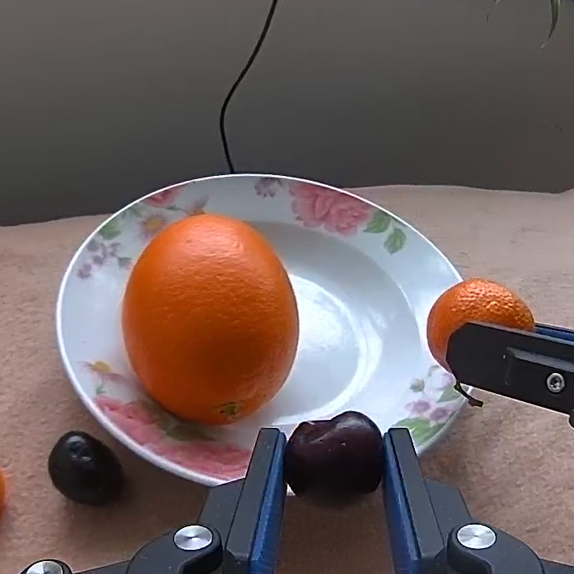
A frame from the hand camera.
The dark plum is fixed in place; which horizontal direction should the large orange at (210, 315) be shifted to reach it? Answer: right
In the image, does the large orange at (210, 315) appear up or down from the white floral plate at (344, 215)? Answer: down
Which direction, right or left, gets the white floral plate at (344, 215) over to the large orange at (210, 315)? Answer: left
With respect to the camera, is the white floral plate at (344, 215) moved farther or closer when it's brought to the dark plum? Answer: closer
in terms of distance from the camera, is the large orange at (210, 315) farther or closer than the white floral plate at (344, 215)? Answer: closer
Would a finger opening of 10 centimeters be too small for the large orange at (210, 315)? Write 1 for yes and 0 for no. Answer: 0
Toward the large orange at (210, 315) in the image: is the dark plum moved up or down? Answer: up
